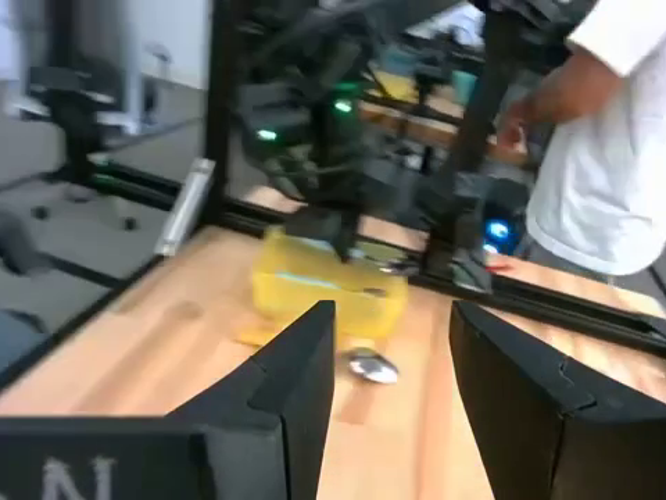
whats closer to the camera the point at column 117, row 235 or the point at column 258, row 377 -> the point at column 258, row 377
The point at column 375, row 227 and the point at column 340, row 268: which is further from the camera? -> the point at column 375, row 227
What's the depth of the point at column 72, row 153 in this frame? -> about 730 mm
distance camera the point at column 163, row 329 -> about 514 mm
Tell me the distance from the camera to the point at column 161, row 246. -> about 638 mm
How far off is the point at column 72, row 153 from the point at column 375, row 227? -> about 510 mm
